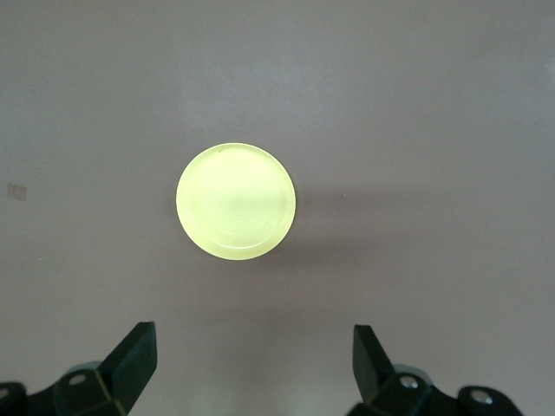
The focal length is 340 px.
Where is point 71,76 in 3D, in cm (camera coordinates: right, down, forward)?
(-31.5, -20.1, 50.3)

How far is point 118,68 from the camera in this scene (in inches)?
19.71

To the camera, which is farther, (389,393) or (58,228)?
(58,228)

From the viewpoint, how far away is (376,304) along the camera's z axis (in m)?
0.574

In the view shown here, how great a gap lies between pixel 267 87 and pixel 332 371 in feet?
1.631

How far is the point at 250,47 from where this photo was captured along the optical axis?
0.494 meters

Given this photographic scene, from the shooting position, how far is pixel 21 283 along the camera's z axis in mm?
572

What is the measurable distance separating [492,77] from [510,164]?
137 millimetres

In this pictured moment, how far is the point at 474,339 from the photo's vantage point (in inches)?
22.98

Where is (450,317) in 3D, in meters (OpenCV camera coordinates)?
(0.296, 0.188, 0.577)

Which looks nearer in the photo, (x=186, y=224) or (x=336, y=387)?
(x=186, y=224)

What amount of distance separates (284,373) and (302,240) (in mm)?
251

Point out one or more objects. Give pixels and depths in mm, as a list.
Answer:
- yellow plate (236, 202): 538 mm

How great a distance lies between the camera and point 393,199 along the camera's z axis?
1.765 feet

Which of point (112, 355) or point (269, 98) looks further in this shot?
point (269, 98)

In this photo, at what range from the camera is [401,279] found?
565mm

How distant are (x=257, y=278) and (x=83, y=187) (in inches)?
12.54

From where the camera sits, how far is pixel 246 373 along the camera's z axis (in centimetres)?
60.3
